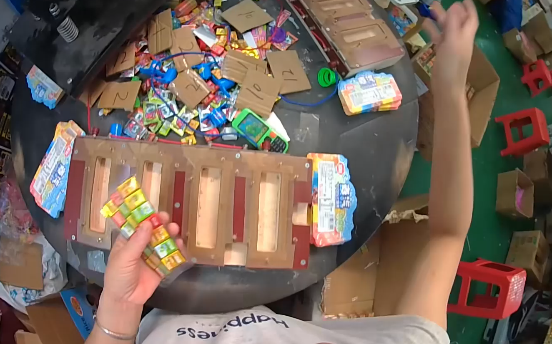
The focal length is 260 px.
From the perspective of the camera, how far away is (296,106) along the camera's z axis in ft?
1.60

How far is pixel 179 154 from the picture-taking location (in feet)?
1.24

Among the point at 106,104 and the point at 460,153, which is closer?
the point at 460,153

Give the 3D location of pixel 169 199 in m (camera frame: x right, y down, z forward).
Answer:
(-0.163, 0.043, 0.369)

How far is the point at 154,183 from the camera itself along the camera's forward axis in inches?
15.30

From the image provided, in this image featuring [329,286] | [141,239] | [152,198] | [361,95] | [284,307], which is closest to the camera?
[141,239]

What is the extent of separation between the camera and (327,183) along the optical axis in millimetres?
444

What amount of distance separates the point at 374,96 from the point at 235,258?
0.41 meters

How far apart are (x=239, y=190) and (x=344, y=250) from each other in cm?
23.5

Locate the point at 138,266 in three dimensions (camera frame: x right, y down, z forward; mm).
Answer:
(-167, 117, 264)

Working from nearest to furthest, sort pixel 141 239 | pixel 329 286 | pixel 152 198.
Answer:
pixel 141 239, pixel 152 198, pixel 329 286

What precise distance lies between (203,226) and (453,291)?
5.871 ft

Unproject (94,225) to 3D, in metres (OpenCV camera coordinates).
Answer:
(-0.301, 0.093, 0.342)

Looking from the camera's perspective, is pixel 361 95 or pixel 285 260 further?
pixel 361 95

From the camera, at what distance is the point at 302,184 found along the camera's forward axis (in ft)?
1.35

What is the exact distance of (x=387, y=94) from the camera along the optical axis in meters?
0.50

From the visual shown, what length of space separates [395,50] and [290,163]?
37.8cm

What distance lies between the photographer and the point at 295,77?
19.20 inches

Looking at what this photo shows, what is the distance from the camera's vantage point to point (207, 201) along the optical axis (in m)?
0.40

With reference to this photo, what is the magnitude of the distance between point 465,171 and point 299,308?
57.5cm

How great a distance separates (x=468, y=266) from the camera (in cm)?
133.9

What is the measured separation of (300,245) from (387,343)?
0.21m

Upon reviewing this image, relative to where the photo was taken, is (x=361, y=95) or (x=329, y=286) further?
(x=329, y=286)
